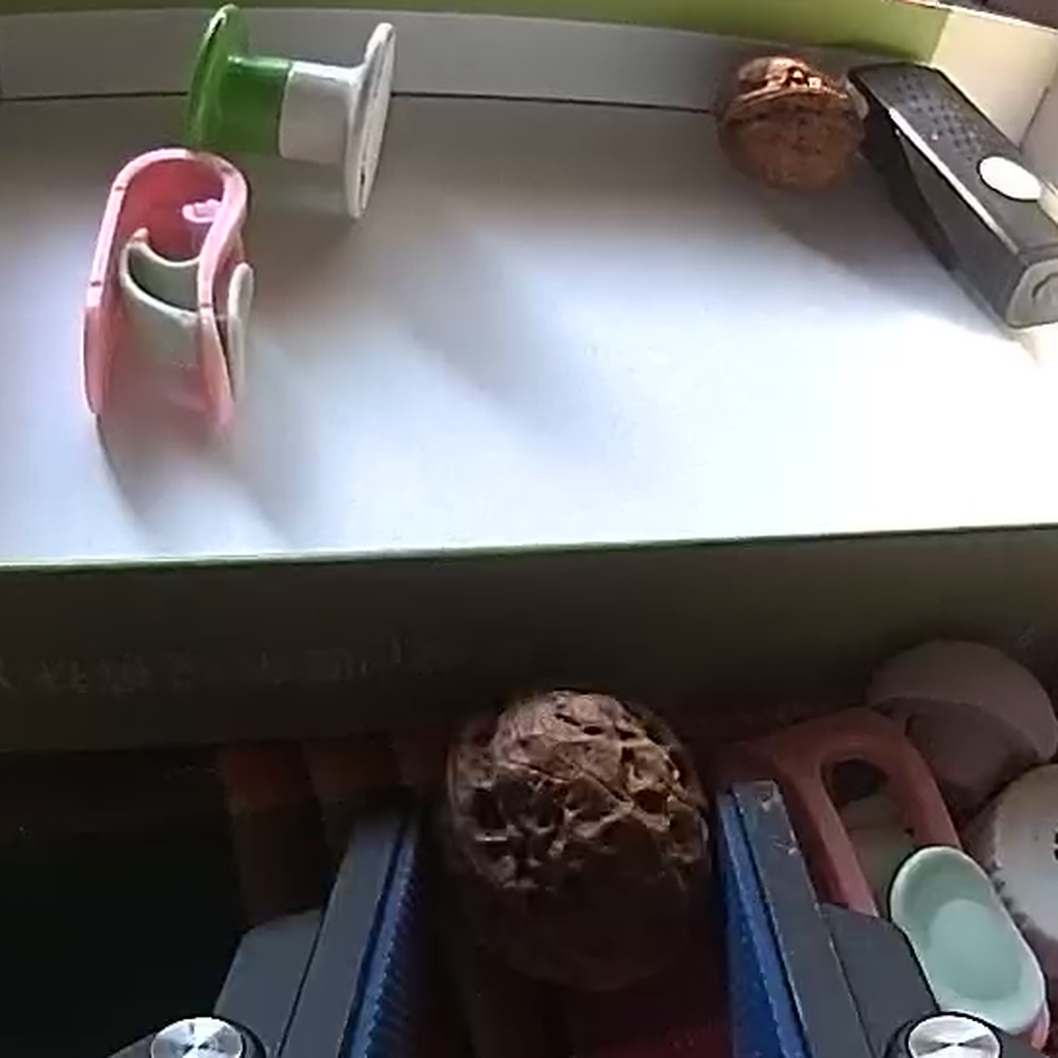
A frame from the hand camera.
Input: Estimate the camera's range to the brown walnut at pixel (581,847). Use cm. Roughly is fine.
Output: roughly 11 cm
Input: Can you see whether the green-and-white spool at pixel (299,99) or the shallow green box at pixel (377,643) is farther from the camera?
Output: the green-and-white spool
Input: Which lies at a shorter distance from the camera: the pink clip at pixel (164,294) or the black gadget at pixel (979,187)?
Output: the pink clip
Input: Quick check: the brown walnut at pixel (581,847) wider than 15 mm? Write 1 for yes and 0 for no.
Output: 1
